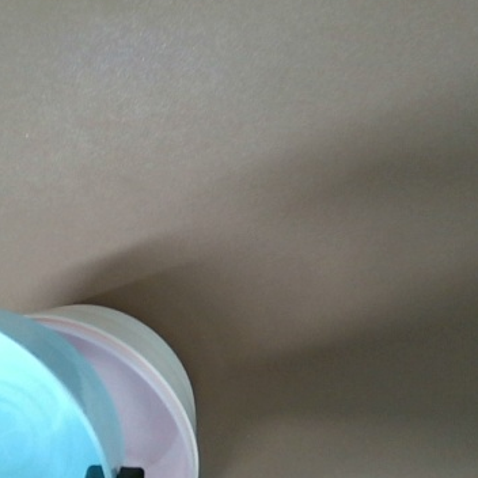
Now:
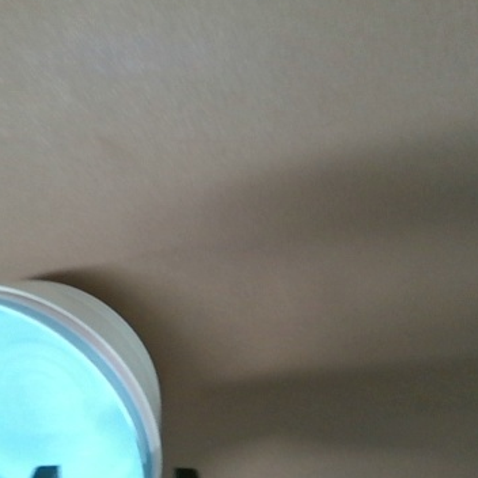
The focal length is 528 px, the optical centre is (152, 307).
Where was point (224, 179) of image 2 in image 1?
[232, 200]
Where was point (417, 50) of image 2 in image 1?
[390, 69]
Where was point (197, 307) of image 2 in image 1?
[221, 315]
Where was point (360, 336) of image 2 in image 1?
[372, 326]
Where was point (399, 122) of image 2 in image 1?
[383, 133]
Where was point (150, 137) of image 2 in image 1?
[163, 171]
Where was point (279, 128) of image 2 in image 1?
[275, 150]
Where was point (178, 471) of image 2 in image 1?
on the gripper
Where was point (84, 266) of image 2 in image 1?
[118, 289]
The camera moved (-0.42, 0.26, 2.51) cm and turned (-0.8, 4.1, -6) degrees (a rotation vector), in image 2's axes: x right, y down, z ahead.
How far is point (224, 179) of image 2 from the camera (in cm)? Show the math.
Same point in image 1: (232, 200)
Lens distortion: small
Without the rotation = (232, 200) rotated by (0.8, -4.1, 6) degrees = (205, 200)
Shift in y = 200 - 179 = 21 px
Pixels from centre = 200 - 307 = -107 px
Depth = (focal length * move down - pixels from centre * move ahead) / shift = (528 * 0.26 - (-107) * 2.51) / 21 = (137.28 - (-268.57)) / 21 = 405.85 / 21 = 19.3 cm
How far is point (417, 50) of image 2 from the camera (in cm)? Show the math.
Same point in image 1: (390, 69)
Lens distortion: small
Without the rotation = (390, 69) rotated by (0.8, -4.1, 6) degrees = (370, 91)
Shift in x = 370 - 417 = -47 px
Pixels from centre = 370 - 152 = 218 px
Depth = (focal length * move right - pixels from centre * move ahead) / shift = (528 * (-0.42) - 218 * 2.51) / (-47) = (-221.76 - 547.18) / (-47) = -768.94 / (-47) = 16.4 cm
